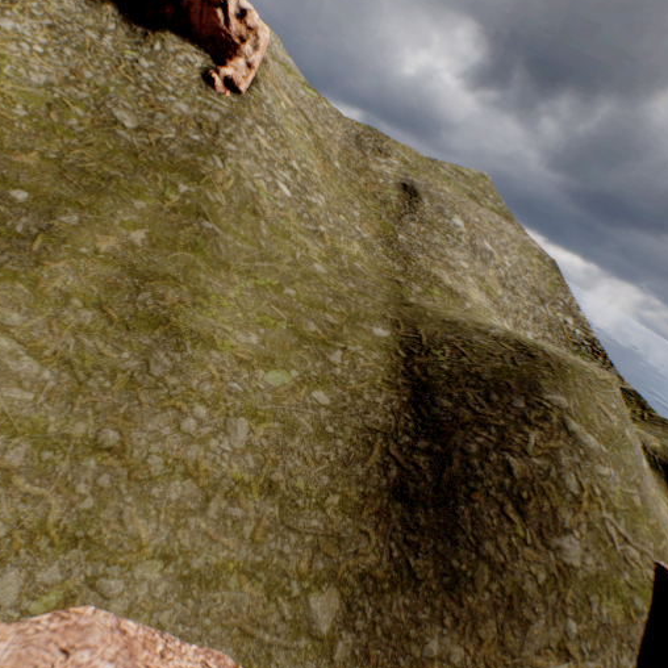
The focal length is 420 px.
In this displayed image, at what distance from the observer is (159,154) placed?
27488 millimetres

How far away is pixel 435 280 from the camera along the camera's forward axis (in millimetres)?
36167

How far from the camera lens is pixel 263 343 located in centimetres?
2200

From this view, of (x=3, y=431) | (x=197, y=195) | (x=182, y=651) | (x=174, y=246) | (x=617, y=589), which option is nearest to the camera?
(x=182, y=651)

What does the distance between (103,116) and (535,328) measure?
44297mm

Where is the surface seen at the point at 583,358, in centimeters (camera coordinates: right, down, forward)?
(2724, 266, 4727)

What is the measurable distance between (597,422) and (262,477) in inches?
693

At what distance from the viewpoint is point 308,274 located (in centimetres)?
2863

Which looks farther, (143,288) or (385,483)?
(143,288)

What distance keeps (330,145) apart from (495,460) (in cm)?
4077

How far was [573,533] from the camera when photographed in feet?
61.3

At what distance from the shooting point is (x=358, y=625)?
50.5 feet

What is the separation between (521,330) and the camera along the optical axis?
45307 mm

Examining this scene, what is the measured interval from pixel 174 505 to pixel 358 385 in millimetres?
10804

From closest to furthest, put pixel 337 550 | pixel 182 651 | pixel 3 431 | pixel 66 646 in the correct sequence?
pixel 66 646 < pixel 182 651 < pixel 3 431 < pixel 337 550

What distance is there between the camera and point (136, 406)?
54.9 feet

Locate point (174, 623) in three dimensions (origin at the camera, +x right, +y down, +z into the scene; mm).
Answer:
(-5191, 9400, 13329)

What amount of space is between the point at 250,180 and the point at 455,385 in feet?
67.2

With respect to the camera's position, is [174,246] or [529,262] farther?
[529,262]

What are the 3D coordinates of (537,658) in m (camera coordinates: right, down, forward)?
(7.73, 12.36, 16.23)

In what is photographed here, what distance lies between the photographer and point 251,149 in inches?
1304

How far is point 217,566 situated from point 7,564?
252 inches

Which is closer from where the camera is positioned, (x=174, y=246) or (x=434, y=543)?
(x=434, y=543)
